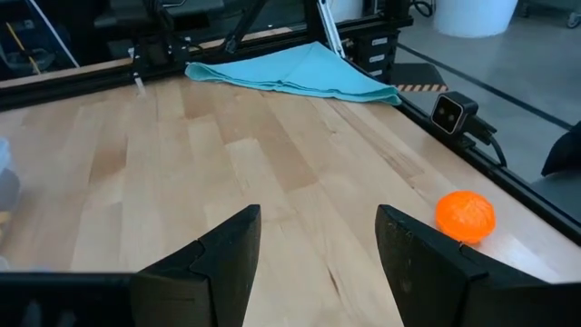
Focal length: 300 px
The gap between the jaw tips and the orange fruit is about twenty-three centimetres.
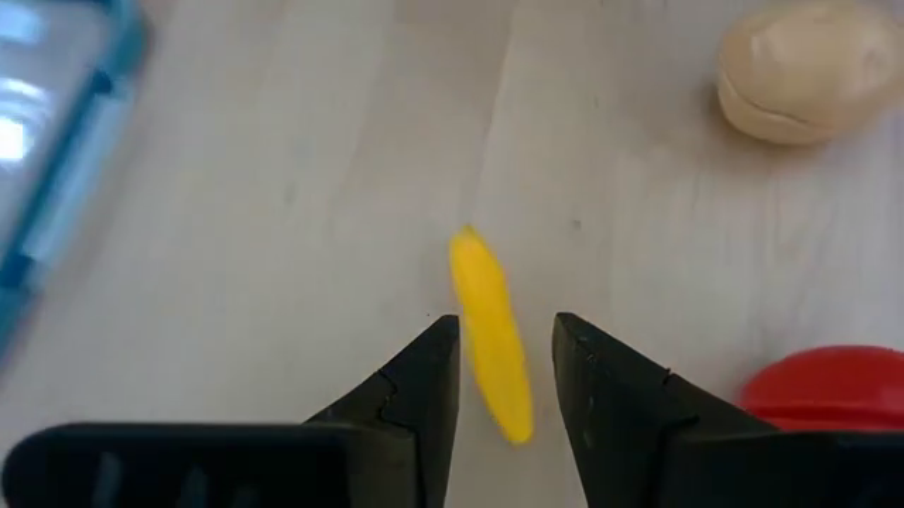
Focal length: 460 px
The gap between the jaw tips and the red toy tomato is about nine centimetres.
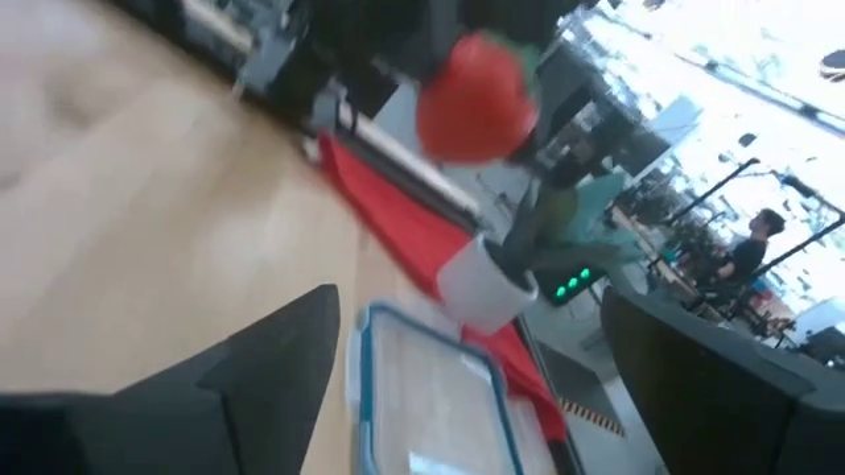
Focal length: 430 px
The gap between the jaw tips and the lid at (436, 426) is about twenty-seven centimetres.
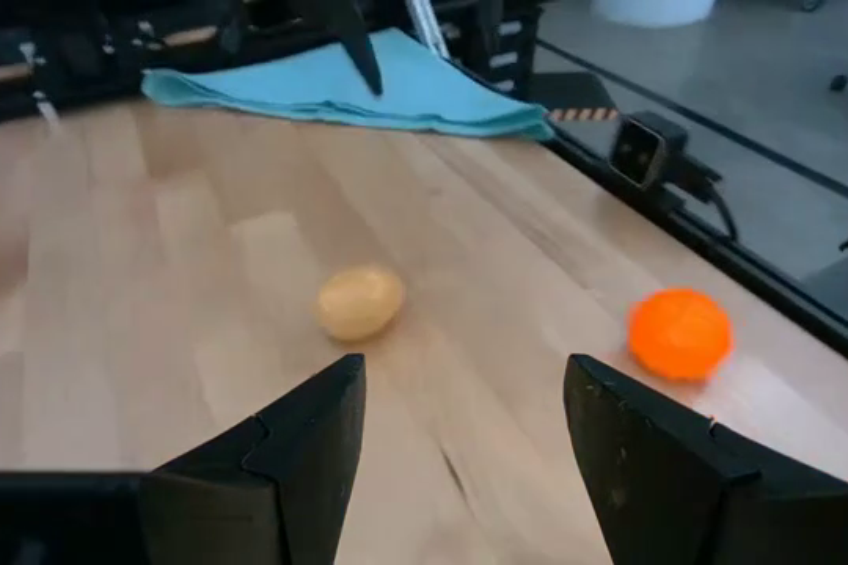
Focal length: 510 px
The gap between the jaw tips and the orange fruit at (679, 324) is about twenty centimetres.
